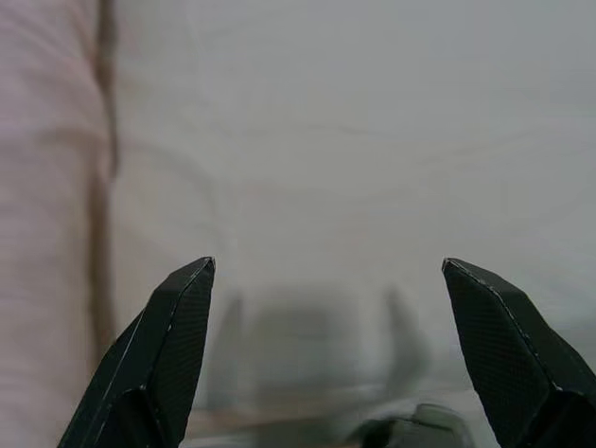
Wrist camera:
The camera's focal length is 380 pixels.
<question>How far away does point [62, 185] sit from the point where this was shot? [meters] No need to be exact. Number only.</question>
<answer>0.24</answer>
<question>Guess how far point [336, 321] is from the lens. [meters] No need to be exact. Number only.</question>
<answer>0.19</answer>
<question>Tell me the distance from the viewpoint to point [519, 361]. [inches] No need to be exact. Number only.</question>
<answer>3</answer>
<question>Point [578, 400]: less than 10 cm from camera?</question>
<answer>Yep</answer>
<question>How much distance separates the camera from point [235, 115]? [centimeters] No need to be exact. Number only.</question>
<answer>24</answer>
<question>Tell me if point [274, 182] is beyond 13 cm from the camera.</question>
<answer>Yep</answer>
